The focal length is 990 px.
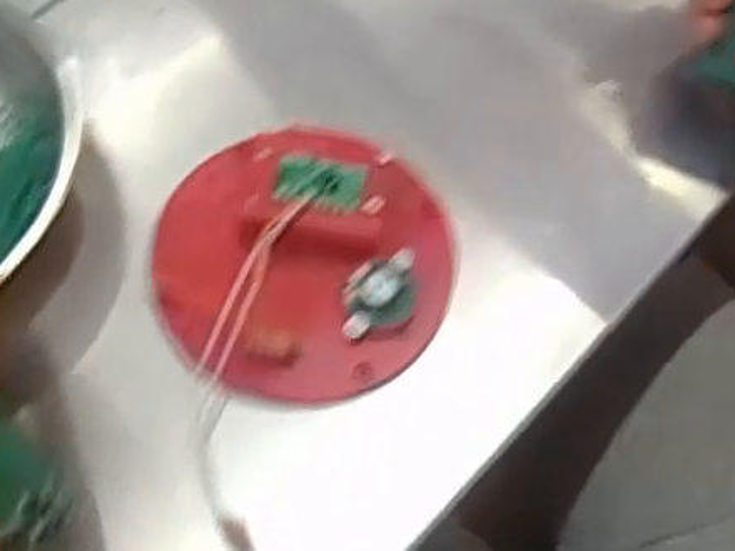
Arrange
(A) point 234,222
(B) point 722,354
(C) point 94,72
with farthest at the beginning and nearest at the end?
1. (B) point 722,354
2. (C) point 94,72
3. (A) point 234,222

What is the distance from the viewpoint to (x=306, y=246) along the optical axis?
40.2 centimetres

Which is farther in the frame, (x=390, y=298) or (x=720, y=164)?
(x=720, y=164)

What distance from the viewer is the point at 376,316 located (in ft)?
1.300

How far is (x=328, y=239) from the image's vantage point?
40.4cm

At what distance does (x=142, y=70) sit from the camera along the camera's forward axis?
0.481 metres

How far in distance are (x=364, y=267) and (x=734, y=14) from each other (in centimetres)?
18.8

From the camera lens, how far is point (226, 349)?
1.269 ft

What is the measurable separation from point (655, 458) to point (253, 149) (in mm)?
263

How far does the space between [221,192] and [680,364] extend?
26.1cm

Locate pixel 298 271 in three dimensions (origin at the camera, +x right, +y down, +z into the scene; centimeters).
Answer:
(-2.8, -0.2, 39.9)

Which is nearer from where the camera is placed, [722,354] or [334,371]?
[334,371]

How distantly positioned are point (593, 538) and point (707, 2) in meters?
0.285

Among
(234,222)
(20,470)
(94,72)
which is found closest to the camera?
(20,470)

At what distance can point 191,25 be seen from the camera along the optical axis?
0.495m

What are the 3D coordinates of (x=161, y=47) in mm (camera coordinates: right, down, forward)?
(-100, -110, 484)

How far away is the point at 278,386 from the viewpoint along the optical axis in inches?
15.44

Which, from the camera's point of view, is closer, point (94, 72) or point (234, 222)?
point (234, 222)

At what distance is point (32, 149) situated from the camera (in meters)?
0.439

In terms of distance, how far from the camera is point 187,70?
49.1cm

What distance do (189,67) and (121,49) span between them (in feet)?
0.111

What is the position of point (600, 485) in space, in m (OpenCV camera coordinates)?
(0.126, 0.113, 0.531)

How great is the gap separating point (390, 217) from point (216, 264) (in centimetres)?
7.3
